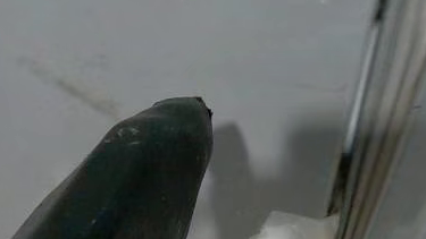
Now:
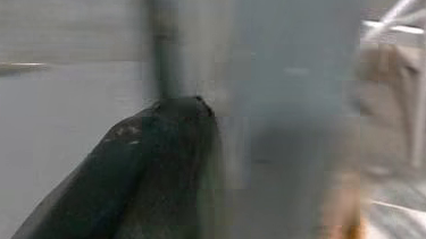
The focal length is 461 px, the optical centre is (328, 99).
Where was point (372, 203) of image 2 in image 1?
hidden
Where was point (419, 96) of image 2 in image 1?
out of view
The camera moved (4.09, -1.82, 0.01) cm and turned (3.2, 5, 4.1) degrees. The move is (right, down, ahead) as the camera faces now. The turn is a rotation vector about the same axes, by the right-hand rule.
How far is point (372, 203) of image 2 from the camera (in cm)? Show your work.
In image 1: hidden, so can't triangulate
Estimated depth ≈ 104.9 cm
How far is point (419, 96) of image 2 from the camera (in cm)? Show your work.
In image 1: out of view, so can't triangulate
Estimated depth ≈ 100.5 cm
